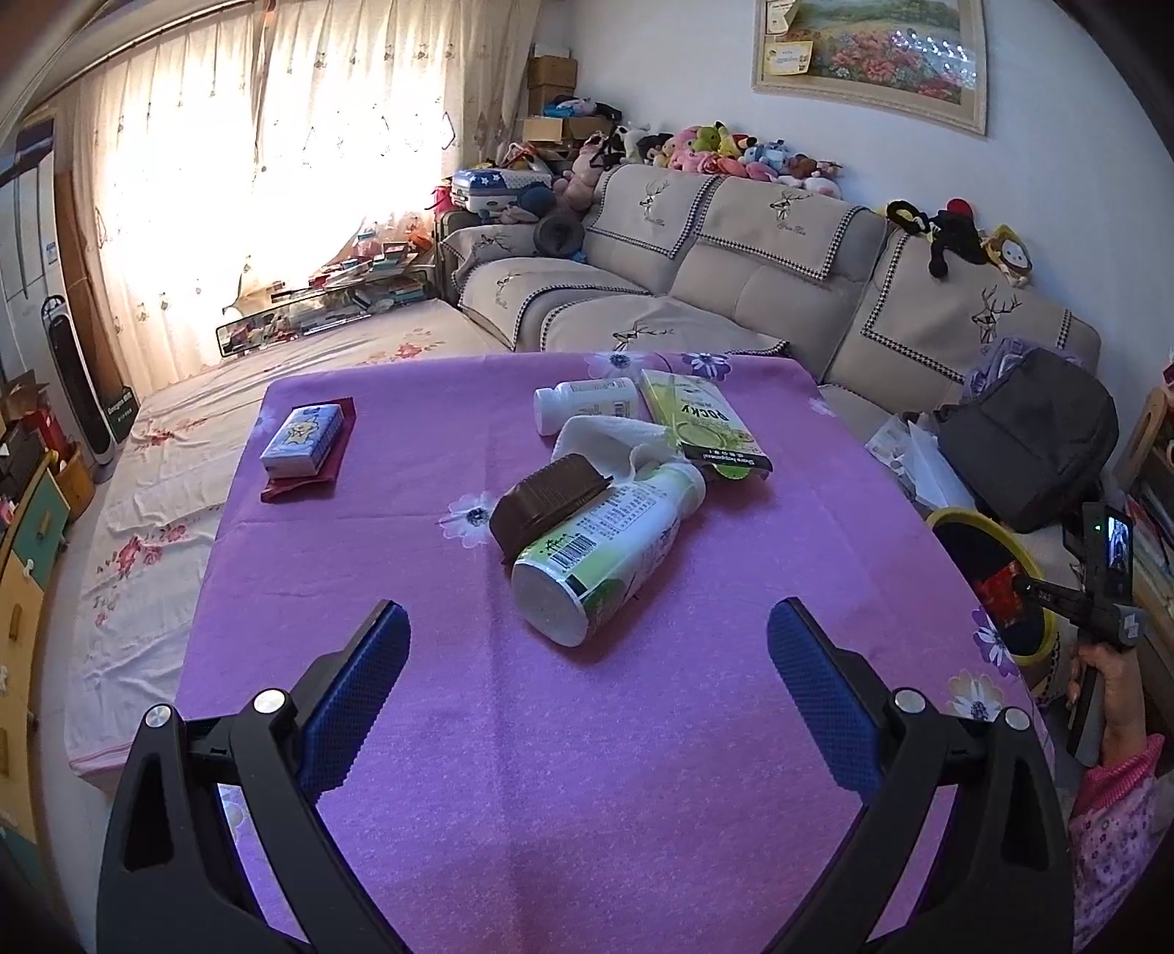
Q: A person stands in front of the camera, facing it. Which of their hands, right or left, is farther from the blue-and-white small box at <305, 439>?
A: left
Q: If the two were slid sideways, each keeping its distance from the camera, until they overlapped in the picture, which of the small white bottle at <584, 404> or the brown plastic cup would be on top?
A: the brown plastic cup
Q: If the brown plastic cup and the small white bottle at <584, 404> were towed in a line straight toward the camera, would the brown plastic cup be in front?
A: yes
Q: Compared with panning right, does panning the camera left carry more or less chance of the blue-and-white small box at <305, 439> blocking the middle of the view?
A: more
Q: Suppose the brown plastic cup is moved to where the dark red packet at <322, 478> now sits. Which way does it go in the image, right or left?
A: left
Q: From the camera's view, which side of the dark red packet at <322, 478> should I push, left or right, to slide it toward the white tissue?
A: left
